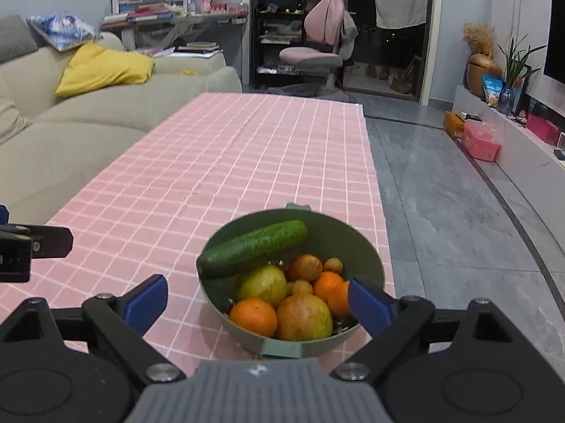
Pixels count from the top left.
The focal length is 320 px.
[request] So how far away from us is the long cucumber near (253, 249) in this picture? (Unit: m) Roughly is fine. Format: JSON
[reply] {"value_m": 0.33}
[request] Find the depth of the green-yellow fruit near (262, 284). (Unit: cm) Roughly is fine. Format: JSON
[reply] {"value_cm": 33}
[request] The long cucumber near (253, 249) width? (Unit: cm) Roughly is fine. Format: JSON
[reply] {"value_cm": 4}
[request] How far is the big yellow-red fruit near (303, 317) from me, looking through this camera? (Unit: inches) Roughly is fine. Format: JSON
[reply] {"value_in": 12}
